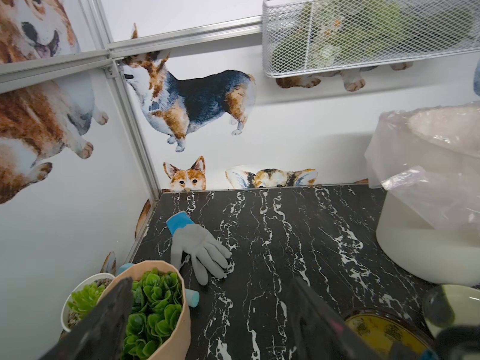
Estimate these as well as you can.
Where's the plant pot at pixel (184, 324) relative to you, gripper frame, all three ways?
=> Getting the fingertips onto the plant pot at pixel (184, 324) requires moving 3.8 cm to the left, 20.9 cm down and 9.9 cm forward.
